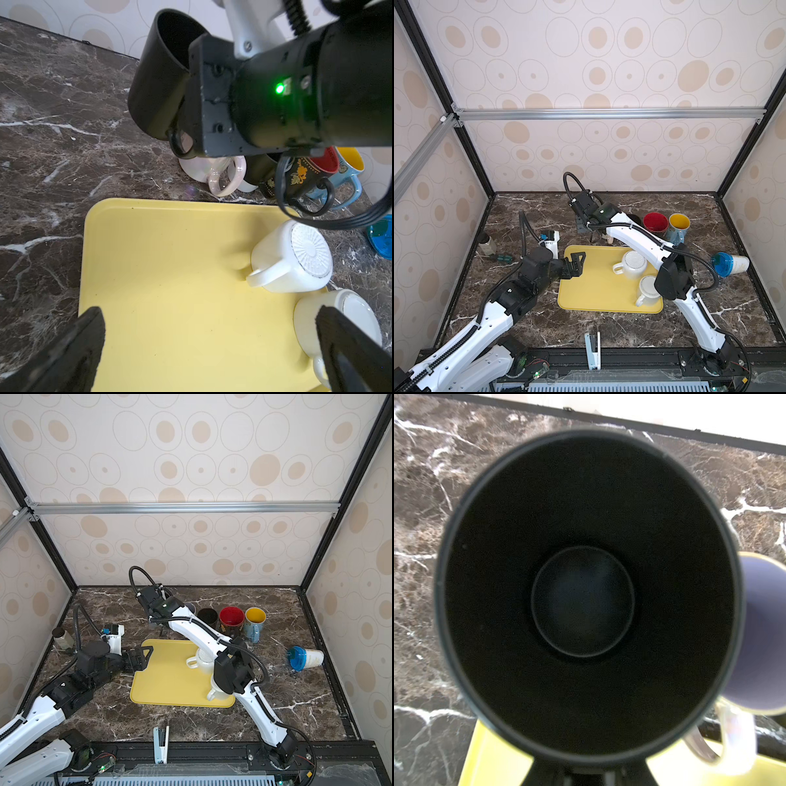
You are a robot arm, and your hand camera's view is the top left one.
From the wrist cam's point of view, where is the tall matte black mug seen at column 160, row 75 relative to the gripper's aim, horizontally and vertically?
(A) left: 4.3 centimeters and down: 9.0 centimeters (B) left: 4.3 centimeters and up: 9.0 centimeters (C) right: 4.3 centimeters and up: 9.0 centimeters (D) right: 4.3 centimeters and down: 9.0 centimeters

B

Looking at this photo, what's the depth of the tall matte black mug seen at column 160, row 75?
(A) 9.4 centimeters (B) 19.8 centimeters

B

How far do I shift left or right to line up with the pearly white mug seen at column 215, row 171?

right: 0.9 centimeters

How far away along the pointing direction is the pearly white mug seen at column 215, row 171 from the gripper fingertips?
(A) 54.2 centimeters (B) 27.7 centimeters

B

